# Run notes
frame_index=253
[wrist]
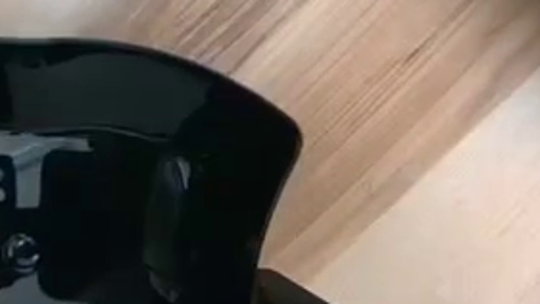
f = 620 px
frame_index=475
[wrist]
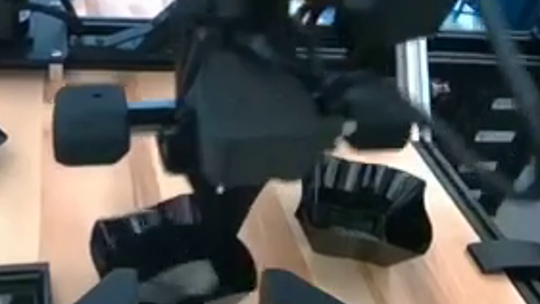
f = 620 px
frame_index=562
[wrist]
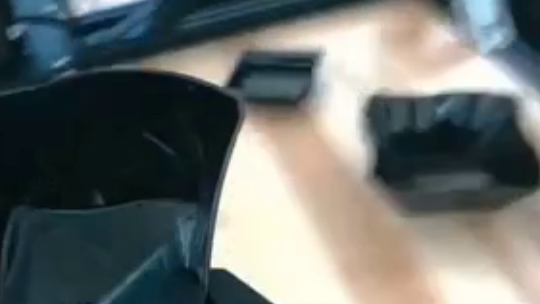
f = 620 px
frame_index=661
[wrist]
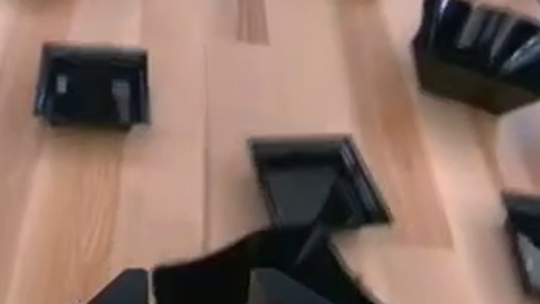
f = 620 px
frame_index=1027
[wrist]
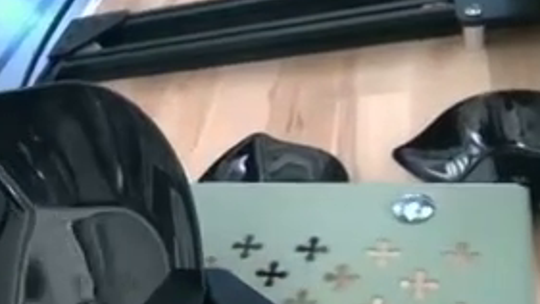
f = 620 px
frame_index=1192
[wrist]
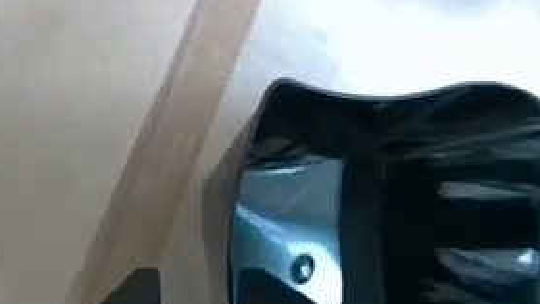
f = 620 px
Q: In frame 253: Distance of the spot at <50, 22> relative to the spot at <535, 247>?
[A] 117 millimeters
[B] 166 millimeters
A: [A] 117 millimeters
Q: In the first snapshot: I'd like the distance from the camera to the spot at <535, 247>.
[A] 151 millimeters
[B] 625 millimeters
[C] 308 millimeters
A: [A] 151 millimeters
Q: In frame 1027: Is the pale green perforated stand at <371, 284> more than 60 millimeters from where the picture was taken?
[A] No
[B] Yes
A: [B] Yes
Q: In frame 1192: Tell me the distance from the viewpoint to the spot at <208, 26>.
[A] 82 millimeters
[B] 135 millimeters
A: [B] 135 millimeters
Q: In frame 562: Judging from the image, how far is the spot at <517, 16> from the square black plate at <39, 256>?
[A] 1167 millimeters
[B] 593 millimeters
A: [B] 593 millimeters
